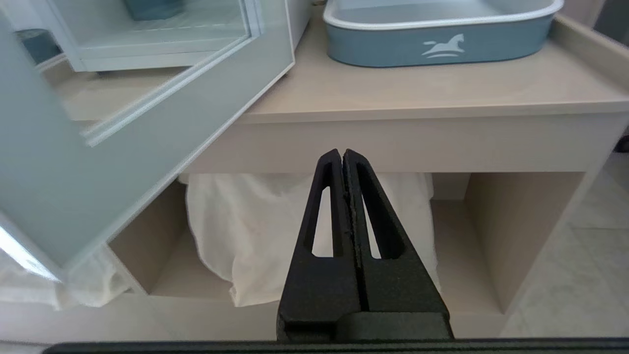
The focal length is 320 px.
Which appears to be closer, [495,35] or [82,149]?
[82,149]

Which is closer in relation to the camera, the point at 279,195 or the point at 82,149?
the point at 82,149

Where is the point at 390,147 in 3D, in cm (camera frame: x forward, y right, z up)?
(41.2, 9.7, 3.8)

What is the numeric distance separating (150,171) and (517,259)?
0.66 m

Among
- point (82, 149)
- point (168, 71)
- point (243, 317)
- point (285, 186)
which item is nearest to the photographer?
point (82, 149)

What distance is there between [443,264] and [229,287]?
521 mm

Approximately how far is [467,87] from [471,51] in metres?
0.08

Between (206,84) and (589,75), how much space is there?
1.487 ft

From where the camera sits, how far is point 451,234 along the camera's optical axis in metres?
0.82

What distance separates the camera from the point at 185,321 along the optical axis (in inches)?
33.19

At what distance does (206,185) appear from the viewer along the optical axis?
63.7cm

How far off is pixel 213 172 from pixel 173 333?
0.66m

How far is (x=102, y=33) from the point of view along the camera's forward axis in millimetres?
551

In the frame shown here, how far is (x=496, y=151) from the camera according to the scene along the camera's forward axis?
1.326 ft

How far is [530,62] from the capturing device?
436mm

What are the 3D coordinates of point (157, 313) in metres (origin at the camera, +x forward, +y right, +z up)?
(0.831, -0.417, -0.362)

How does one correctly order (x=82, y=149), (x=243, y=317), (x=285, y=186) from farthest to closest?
(x=243, y=317) → (x=285, y=186) → (x=82, y=149)

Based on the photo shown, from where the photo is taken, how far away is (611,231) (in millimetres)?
1202

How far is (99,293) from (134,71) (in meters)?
0.58

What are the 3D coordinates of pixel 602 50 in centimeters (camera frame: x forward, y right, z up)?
(39.4, 35.9, 15.7)

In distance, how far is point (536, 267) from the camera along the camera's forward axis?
1.858 feet

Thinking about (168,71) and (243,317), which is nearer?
(168,71)

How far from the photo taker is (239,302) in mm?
719
